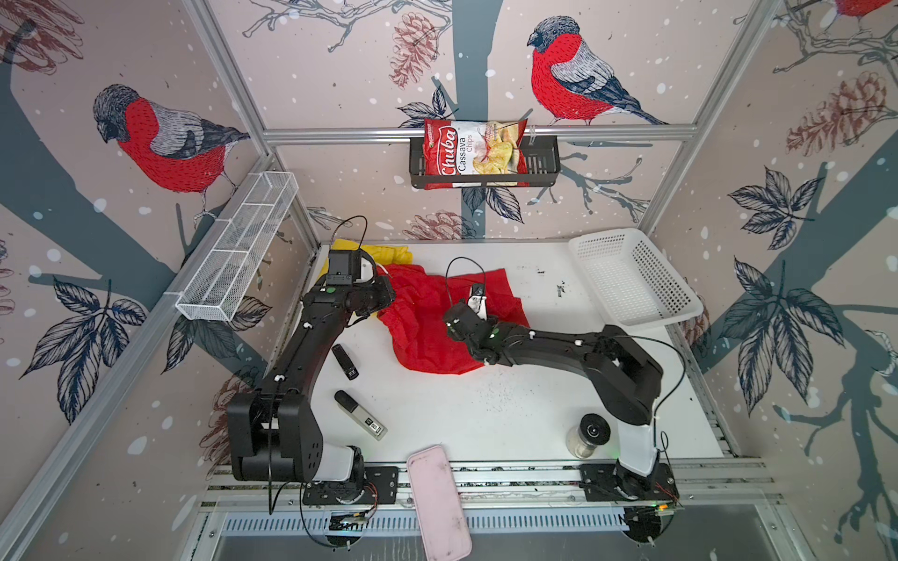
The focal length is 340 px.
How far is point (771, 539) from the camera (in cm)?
68.5
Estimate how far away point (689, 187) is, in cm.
102.6
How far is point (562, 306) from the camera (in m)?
1.077
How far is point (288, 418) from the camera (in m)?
0.416
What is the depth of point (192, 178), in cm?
74.3
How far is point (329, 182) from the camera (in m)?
1.104
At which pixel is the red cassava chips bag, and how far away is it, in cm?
(451, 147), 90.8 cm
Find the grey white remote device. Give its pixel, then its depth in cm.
(373, 426), 79.8 cm
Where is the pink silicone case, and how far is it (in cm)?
(441, 511), 69.0 cm
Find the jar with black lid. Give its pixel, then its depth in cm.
(593, 430), 71.3 cm
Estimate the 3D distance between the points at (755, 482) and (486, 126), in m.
1.039
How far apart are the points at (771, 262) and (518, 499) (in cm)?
74.9
